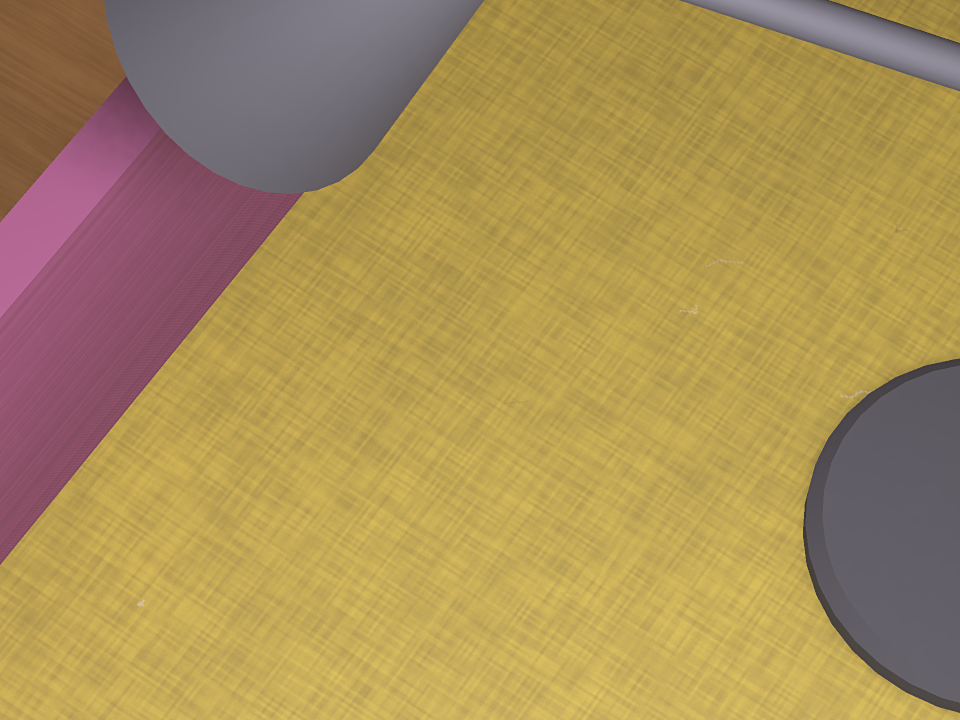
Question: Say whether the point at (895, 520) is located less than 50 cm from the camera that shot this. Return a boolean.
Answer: false

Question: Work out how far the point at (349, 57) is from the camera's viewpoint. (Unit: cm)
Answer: 84.7

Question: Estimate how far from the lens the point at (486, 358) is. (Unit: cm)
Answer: 112.5

